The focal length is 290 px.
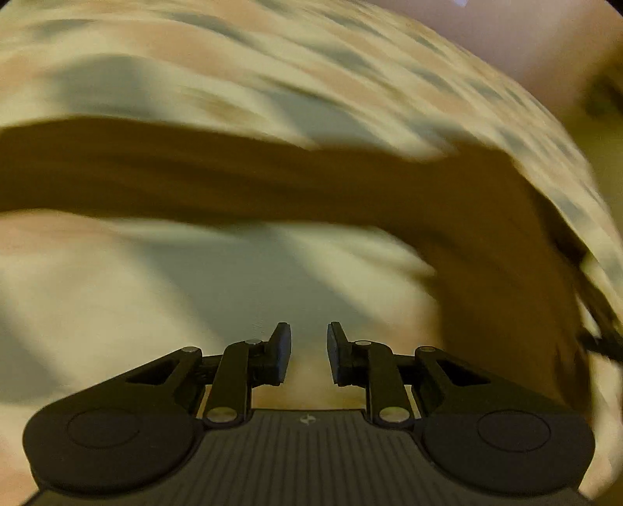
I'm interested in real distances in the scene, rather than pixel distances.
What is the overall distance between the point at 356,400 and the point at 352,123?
13.41 inches

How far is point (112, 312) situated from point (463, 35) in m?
1.896

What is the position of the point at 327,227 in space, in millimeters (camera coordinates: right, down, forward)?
(17, -34, 284)

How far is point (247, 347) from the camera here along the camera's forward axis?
9.7 centimetres

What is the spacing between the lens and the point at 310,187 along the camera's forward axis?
0.288m

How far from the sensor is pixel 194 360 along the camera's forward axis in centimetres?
8.5

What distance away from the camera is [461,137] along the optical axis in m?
0.456

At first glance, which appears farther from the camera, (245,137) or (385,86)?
(385,86)

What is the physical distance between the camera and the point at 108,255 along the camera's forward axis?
181mm

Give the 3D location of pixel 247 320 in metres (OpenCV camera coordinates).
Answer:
(-0.049, 0.045, 0.221)

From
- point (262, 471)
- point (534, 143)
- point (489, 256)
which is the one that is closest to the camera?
point (262, 471)

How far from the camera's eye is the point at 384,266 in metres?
0.289

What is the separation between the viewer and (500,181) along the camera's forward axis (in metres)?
0.423

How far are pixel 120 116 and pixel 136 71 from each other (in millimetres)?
65

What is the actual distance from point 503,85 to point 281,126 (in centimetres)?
98.8

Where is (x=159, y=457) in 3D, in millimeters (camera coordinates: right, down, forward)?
(-30, 39, 42)

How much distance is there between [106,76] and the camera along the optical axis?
0.198 metres

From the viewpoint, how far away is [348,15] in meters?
0.600

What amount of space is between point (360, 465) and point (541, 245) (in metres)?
0.540

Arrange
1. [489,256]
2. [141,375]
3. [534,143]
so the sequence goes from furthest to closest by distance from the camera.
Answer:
[534,143] → [489,256] → [141,375]

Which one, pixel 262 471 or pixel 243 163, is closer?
pixel 262 471

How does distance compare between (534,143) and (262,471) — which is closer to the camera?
(262,471)

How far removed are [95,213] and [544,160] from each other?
0.981m
